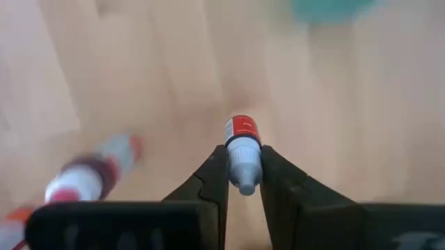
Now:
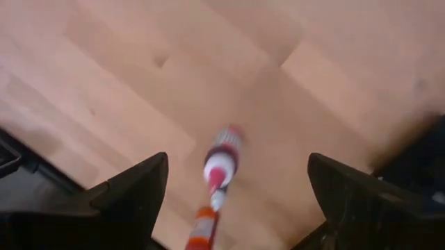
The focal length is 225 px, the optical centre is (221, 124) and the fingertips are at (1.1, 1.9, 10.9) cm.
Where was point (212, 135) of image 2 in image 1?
[105, 133]
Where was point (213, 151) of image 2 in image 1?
[85, 160]
